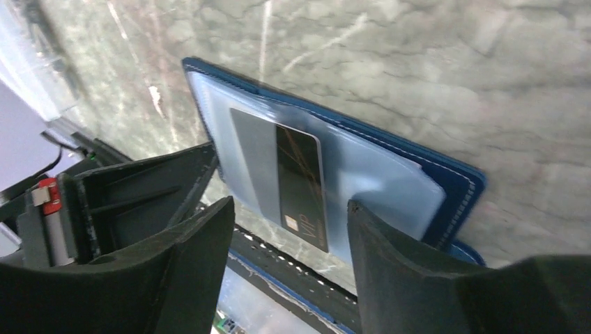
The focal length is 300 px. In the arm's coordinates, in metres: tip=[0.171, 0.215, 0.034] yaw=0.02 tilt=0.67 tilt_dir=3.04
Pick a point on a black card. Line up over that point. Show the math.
Black card: at (298, 144)
Going straight down, the gripper lands at: (308, 184)
Gap right in the picture ≈ -0.005 m
Gap up in the picture ≈ 0.025 m
Picture right, in the arm's axes = (cos(yaw), sin(yaw)) = (cos(0.02), sin(0.02)) = (1.000, 0.020)
Picture up, in the arm's axes = (-sin(yaw), cos(yaw)) = (-0.020, 1.000)
Move = gap right · picture right + gap up · picture up = -0.005 · (1.000, 0.020) + 0.025 · (-0.020, 1.000) = (-0.005, 0.025) m
New position = tip + move = (0.171, 0.215) + (-0.005, 0.025) = (0.166, 0.240) m
Distance to move = √((-0.005)² + 0.025²) = 0.025 m
Lined up before the move (within 0.02 m)? 0.025 ≥ 0.02, so no
